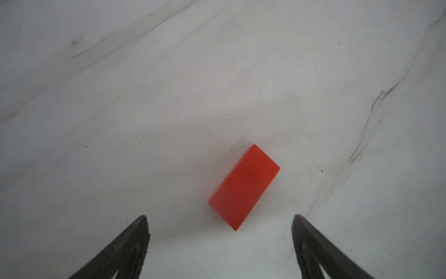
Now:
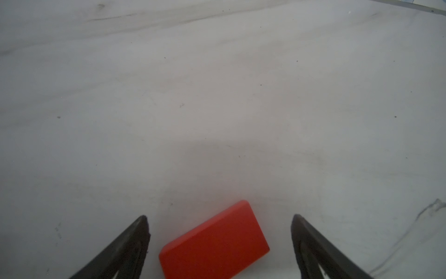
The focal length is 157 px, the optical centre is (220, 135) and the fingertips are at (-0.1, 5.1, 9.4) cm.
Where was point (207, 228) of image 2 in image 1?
[233, 172]
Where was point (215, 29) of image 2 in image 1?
[179, 26]
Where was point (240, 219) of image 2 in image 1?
[253, 158]
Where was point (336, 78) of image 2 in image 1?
[287, 30]
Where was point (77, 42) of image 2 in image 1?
[69, 81]
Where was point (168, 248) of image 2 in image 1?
[212, 196]
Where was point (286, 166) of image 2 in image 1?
[273, 111]
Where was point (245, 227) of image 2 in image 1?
[259, 160]
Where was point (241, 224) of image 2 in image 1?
[255, 160]
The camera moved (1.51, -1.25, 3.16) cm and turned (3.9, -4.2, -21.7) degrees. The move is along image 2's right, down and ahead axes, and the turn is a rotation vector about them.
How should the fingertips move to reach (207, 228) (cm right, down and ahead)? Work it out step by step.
Match in image 1: (233, 172)
Lens distortion: small
With the camera's turn undone = (233, 172) rotated by (-3.9, 4.2, 21.7) degrees = (228, 188)
Disparity in y = 188 - 228 = -40 px
Pixels from centre = 188 - 135 = 53 px
Depth = (focal length * move down - pixels from centre * move ahead) / disparity = (157 * (-1.25) - 53 * 3.16) / (-40) = (-196.25 - 167.48) / (-40) = -363.73 / (-40) = 9.1 cm
Right of the camera: about -0.8 cm
Down from the camera: about 5.0 cm
From the fingertips = (right, down, depth) - fingertips = (-0.8, 5.0, 9.1) - (-0.1, 5.1, 9.4) = (-0.7, -0.1, -0.3) cm
Between the fingers? yes
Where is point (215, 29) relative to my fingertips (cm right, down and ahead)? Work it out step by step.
Match in image 1: (179, 26)
Lens distortion: small, but non-square pixels can throw off triangulation
Estimated depth: about 15.5 cm
Right of the camera: about -0.5 cm
Down from the camera: about -9.8 cm
From the fingertips = (right, down, depth) - fingertips = (-0.5, -9.8, 15.5) - (-0.1, 5.1, 9.4) = (-0.4, -14.9, 6.1) cm
Between the fingers? no
